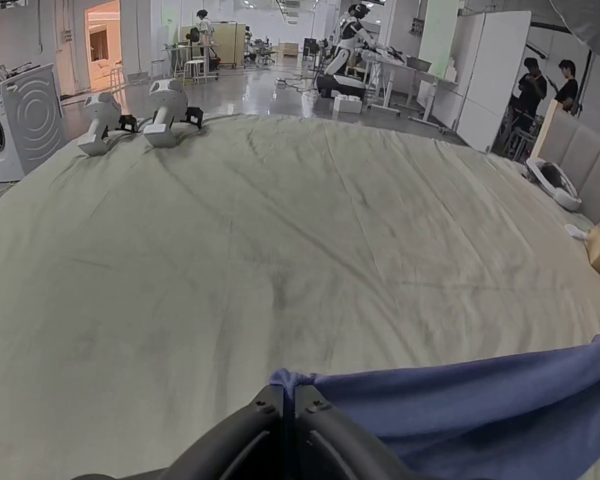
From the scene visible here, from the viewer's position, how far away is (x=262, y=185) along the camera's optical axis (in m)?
0.522

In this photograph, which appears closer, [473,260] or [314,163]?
[473,260]

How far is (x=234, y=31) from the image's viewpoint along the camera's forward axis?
17.072 ft

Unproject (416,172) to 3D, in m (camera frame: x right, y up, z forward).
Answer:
(0.309, 0.184, 0.687)

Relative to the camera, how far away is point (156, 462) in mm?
157

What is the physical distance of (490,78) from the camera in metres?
2.329

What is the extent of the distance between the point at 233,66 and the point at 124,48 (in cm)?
268.9

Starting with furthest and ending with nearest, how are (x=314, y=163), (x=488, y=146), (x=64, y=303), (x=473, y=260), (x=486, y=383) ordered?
(x=488, y=146)
(x=314, y=163)
(x=473, y=260)
(x=64, y=303)
(x=486, y=383)

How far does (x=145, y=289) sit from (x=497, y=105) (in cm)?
334.3

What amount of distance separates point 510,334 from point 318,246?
0.314 meters

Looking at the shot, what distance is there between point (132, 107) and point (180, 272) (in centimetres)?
433.1

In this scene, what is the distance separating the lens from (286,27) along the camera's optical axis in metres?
5.410

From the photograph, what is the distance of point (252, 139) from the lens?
0.732 meters

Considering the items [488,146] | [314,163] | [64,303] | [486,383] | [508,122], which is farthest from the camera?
[508,122]

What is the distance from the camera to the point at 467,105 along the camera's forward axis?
2874 millimetres

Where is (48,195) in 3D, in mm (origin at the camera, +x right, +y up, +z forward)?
(-570, 121, 459)

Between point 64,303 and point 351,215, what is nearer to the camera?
point 64,303

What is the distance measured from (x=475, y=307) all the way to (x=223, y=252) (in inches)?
14.39

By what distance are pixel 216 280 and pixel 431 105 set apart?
4.447 metres

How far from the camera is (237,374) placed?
0.776ft

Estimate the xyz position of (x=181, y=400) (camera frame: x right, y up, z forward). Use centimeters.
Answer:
(-10.7, -14.3, 20.6)

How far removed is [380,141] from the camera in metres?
0.844

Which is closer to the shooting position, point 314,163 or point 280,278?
point 280,278
